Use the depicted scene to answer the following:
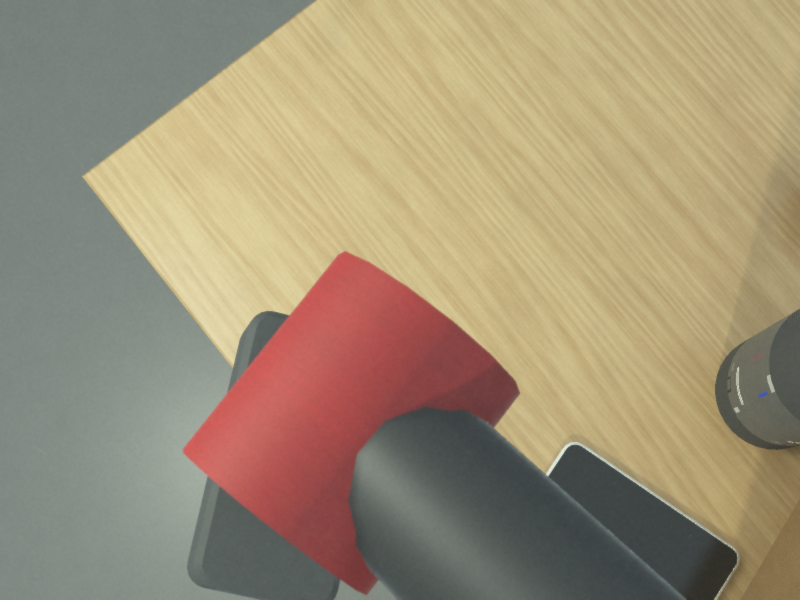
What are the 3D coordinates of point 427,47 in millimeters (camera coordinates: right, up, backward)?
(22, 203, -1070)

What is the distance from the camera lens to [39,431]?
64.95 inches

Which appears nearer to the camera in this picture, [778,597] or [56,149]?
[778,597]

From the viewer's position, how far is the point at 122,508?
1.632 meters

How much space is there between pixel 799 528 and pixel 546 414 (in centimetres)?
20.1

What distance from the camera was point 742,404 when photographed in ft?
3.108

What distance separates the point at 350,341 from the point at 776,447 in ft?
2.187

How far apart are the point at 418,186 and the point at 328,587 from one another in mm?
557

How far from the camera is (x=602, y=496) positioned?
99.7 centimetres

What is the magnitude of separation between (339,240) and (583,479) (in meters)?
0.263

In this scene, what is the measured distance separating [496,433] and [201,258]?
66.3cm

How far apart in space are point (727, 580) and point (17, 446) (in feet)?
3.200

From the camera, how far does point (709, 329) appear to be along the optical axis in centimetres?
102.8

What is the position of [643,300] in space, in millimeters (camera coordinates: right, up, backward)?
(189, 0, -1032)

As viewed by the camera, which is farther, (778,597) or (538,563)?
(778,597)

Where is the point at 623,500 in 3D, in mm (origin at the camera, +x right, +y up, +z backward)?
(168, -150, -997)

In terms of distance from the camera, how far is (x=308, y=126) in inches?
41.67

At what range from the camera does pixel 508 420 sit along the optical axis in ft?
3.333

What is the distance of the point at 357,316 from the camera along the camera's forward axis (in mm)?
404

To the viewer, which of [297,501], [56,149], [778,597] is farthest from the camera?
[56,149]

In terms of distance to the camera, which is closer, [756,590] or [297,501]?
[297,501]

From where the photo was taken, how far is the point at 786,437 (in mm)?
927

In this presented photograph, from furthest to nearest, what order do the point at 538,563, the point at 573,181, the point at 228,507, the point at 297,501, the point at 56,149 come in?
the point at 56,149, the point at 573,181, the point at 228,507, the point at 297,501, the point at 538,563
